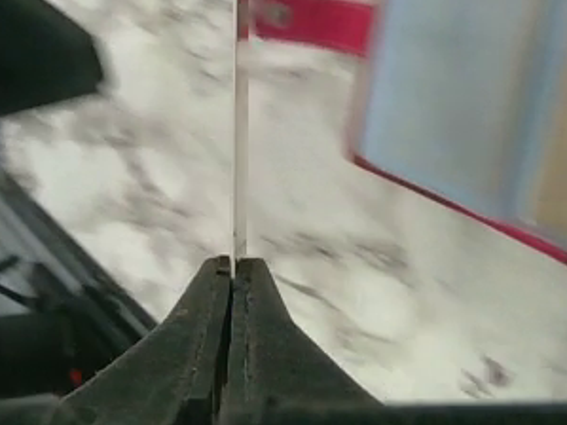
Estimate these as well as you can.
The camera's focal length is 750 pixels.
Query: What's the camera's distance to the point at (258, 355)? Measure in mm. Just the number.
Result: 95
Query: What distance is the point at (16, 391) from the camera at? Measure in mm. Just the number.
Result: 521
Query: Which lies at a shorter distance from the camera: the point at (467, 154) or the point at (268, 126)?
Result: point at (467, 154)
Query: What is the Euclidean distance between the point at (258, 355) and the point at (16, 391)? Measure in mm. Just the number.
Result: 476
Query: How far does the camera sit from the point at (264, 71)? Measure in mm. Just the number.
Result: 351
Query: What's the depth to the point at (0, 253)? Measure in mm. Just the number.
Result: 733
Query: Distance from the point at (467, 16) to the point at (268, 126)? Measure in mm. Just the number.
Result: 125
